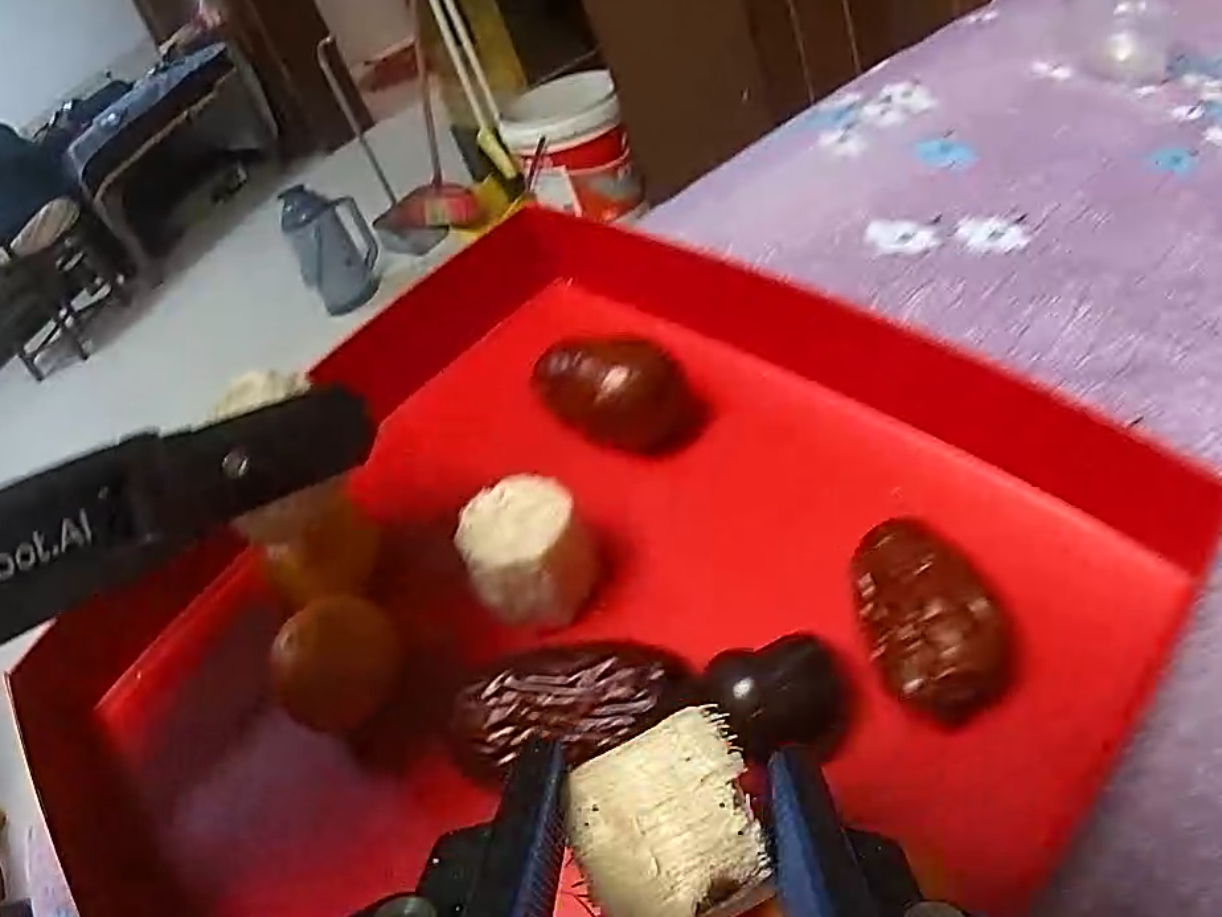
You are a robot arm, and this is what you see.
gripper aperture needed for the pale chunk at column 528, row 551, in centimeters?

approximately 3.0 centimeters

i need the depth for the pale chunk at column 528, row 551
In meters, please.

approximately 0.170 meters

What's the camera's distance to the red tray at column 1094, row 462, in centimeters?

approximately 16.2 centimeters

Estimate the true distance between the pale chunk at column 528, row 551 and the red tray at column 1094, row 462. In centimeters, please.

approximately 12.7 centimeters

